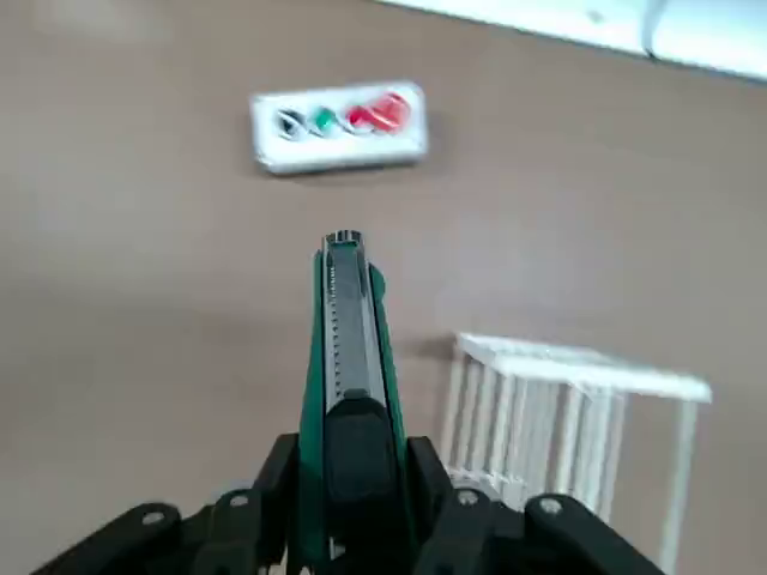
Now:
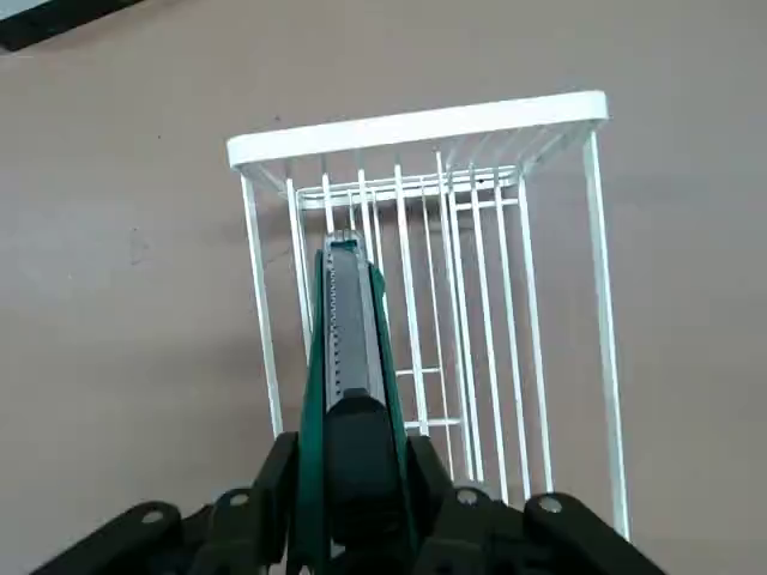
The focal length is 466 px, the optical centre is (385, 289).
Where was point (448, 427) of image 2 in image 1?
hidden
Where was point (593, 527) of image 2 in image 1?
on the gripper
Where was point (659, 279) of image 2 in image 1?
[683, 451]
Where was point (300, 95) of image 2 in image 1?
[474, 264]
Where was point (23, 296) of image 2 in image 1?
[236, 353]
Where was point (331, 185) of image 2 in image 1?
[481, 333]
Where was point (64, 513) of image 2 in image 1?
hidden
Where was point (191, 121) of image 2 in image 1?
[393, 262]
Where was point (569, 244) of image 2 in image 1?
[629, 413]
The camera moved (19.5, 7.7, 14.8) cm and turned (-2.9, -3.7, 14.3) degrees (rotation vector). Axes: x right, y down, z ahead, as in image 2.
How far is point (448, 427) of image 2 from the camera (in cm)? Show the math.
Match in image 1: hidden, so can't triangulate
Depth ≈ 38.9 cm
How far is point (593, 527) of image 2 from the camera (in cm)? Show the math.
Match in image 1: it moves with the camera, so can't triangulate
Depth ≈ 9.5 cm
